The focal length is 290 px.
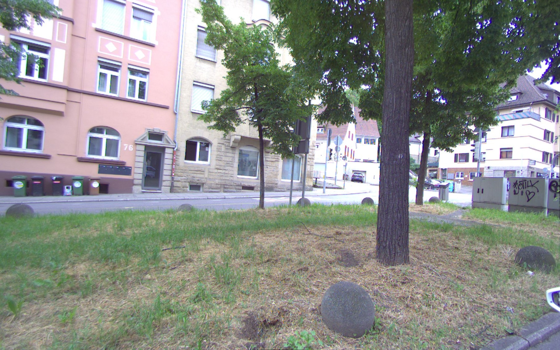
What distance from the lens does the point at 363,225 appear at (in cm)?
628

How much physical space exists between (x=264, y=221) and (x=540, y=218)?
832cm

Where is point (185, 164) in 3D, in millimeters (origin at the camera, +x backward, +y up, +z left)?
(-17166, 757, 5754)

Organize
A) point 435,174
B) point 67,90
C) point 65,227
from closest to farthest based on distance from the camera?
point 65,227 → point 67,90 → point 435,174

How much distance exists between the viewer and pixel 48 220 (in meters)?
5.76

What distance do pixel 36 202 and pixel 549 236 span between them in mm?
16375

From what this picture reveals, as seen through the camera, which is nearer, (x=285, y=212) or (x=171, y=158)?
(x=285, y=212)

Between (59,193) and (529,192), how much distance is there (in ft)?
66.8

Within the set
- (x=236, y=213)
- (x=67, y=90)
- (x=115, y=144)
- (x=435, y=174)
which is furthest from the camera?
(x=435, y=174)

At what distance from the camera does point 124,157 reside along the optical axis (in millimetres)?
15567

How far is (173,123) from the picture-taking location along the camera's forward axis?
16748 mm

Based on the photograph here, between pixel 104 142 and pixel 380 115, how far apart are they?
1949 centimetres

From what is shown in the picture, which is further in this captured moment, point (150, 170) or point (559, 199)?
point (150, 170)

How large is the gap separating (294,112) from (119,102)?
12115mm

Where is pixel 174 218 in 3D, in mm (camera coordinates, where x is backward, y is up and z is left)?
(-6278, -859, 2346)

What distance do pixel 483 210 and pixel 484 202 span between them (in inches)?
105

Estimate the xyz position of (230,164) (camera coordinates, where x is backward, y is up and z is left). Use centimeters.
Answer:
(-1851, 81, 331)

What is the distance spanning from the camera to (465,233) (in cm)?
580

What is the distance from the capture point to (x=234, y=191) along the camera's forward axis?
1768 cm

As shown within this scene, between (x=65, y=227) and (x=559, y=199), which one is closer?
(x=65, y=227)

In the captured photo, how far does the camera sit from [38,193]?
1341cm

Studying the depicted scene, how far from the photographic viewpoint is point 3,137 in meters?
13.4

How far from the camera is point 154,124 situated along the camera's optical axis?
16248 mm
